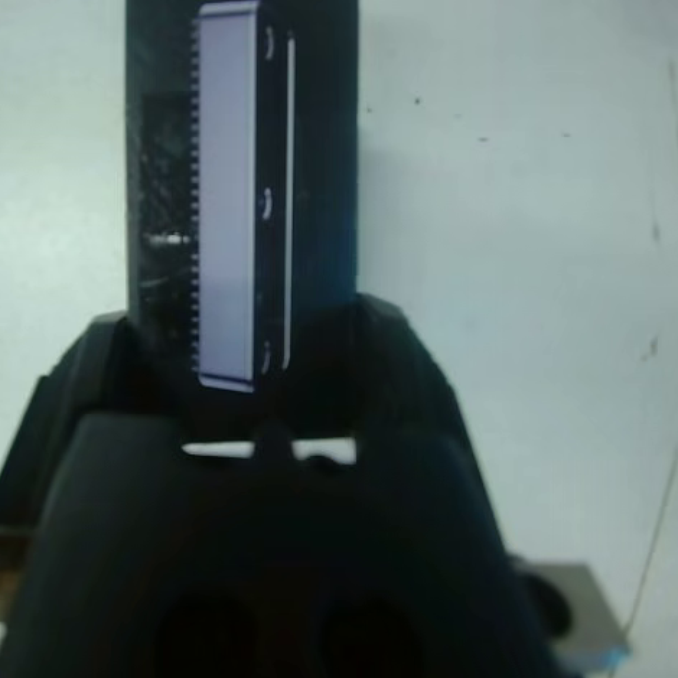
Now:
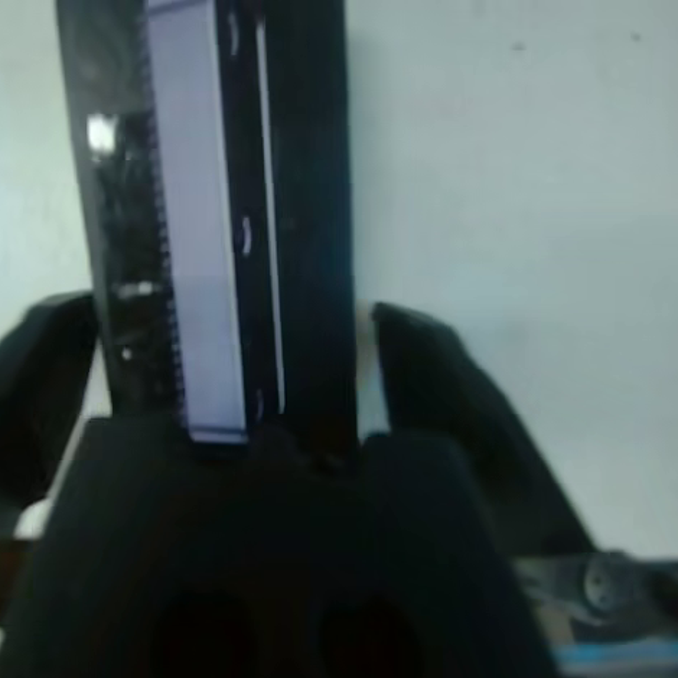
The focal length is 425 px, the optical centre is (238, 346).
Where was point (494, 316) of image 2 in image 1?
[458, 311]
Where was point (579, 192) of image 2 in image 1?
[518, 234]
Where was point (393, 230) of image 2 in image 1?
[393, 249]
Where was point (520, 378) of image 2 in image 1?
[475, 355]
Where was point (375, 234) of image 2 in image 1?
[382, 250]
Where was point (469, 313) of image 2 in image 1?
[442, 308]
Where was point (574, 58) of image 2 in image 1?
[518, 148]
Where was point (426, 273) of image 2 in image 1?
[414, 278]
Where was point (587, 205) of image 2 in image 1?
[524, 243]
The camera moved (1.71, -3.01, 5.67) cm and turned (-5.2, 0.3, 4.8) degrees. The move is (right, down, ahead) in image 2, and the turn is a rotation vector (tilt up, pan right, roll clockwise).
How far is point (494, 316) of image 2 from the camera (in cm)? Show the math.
Match in image 1: (458, 311)
Lens distortion: small
Without the rotation = (458, 311) rotated by (5.2, -0.3, -4.8) degrees = (453, 253)
Shift in y = 253 − 316 = -63 px
Pixels from centre = 253 − 346 = -93 px
Depth = (focal length × move down − pixels from centre × move ahead) / shift = (425 × (-3.01) − (-93) × 5.67) / (-63) = (-1279.25 − (-527.31)) / (-63) = -751.94 / (-63) = 11.9 cm
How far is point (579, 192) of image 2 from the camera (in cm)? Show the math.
Match in image 1: (518, 234)
Lens distortion: small
Without the rotation = (518, 234) rotated by (5.2, -0.3, -4.8) degrees = (511, 168)
Shift in x = 511 − 579 = -68 px
Pixels from centre = 511 − 238 = 273 px
Depth = (focal length × move right − pixels from centre × move ahead) / shift = (425 × 1.71 − 273 × 5.67) / (-68) = (726.75 − 1547.91) / (-68) = -821.16 / (-68) = 12.1 cm
